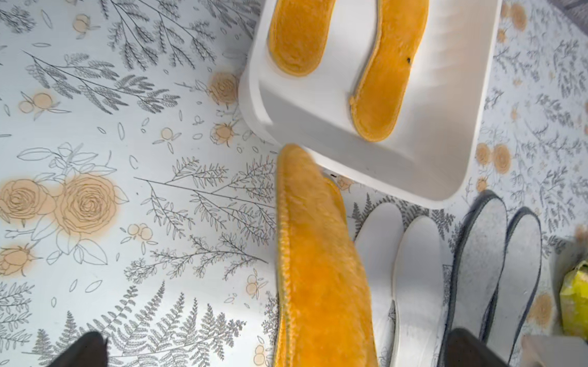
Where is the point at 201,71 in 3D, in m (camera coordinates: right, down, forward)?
(-0.081, -0.092, 0.291)

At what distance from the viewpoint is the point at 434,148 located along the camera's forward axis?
391 mm

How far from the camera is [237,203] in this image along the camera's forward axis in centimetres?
31.1

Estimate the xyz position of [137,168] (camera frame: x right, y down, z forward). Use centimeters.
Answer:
(-12.5, -1.2, 26.9)

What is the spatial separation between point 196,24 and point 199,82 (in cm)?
4.8

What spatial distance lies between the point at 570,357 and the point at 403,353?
266 mm

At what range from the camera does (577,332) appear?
0.538 m

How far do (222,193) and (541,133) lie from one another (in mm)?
502

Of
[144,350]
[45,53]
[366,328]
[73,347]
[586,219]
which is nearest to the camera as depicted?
[73,347]

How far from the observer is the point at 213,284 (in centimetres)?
30.3

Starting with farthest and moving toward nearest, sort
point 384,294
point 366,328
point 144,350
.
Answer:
point 384,294
point 144,350
point 366,328

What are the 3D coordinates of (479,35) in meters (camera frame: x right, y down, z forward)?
(0.201, -0.152, 0.381)

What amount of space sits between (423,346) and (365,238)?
14.1 cm

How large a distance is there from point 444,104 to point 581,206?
374 mm

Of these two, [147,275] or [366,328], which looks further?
[147,275]

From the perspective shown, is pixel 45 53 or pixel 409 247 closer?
pixel 45 53

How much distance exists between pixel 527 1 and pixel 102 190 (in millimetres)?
621

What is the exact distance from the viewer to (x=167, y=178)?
0.281 m

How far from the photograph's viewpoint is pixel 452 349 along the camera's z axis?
95 millimetres

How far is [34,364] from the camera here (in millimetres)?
244

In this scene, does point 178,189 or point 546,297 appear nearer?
point 178,189

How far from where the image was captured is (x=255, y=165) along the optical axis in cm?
31.8

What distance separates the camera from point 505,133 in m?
0.501
